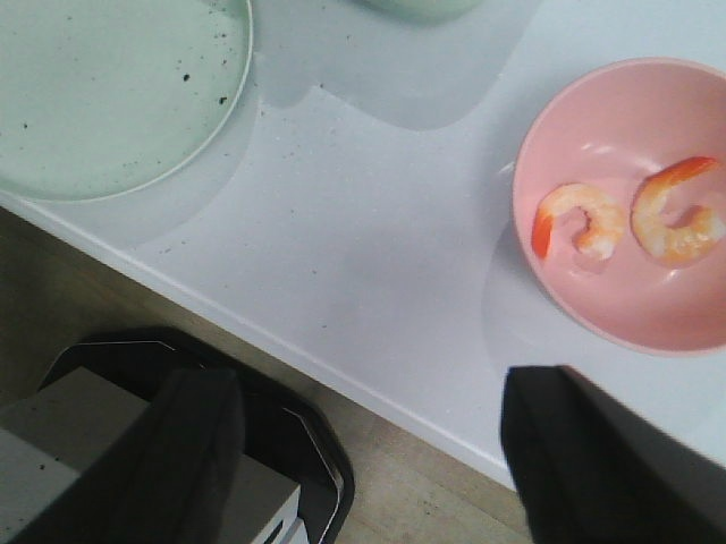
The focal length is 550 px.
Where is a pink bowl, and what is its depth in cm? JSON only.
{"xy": [639, 116], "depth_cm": 27.1}
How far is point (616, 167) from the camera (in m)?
0.288
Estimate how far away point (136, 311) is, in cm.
104.7
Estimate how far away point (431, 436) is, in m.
0.278
